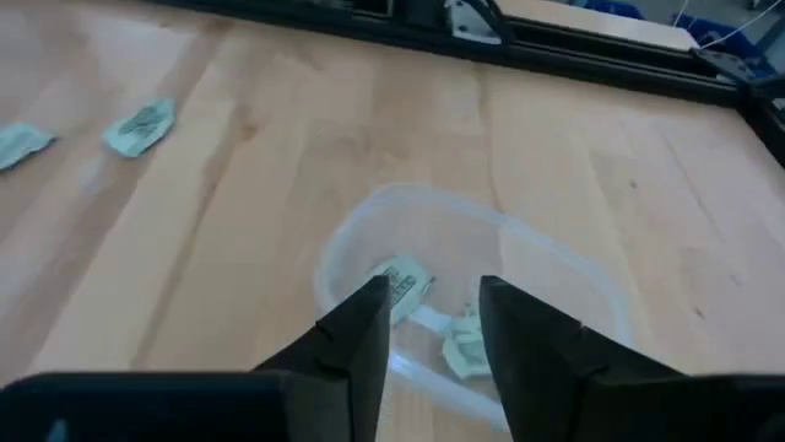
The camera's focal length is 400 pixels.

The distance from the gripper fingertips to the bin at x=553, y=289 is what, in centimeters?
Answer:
16.9 centimeters
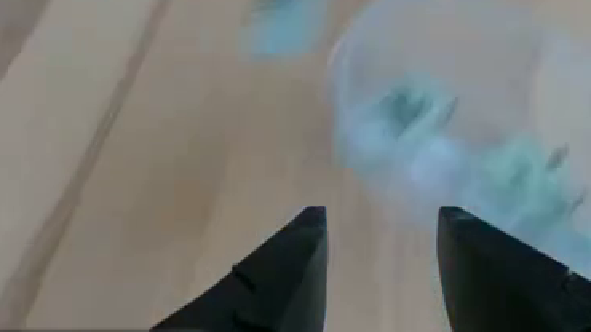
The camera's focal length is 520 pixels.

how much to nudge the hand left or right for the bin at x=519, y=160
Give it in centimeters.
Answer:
right by 7.9 centimeters
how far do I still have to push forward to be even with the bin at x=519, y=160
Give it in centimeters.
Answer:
12.9 centimeters
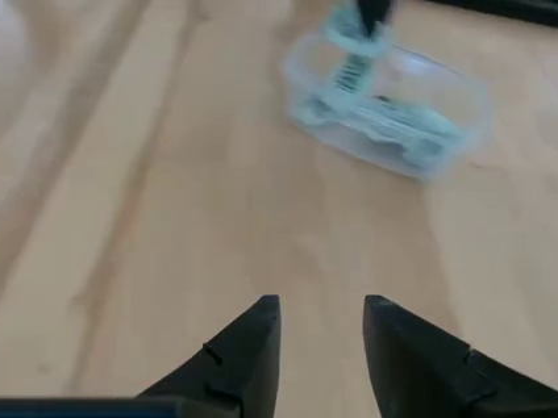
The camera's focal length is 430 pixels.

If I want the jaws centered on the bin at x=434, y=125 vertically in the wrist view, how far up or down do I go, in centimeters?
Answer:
up by 2.7 centimeters
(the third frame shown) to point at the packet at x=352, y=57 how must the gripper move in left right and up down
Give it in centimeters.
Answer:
right by 4.2 centimeters, then up by 7.1 centimeters
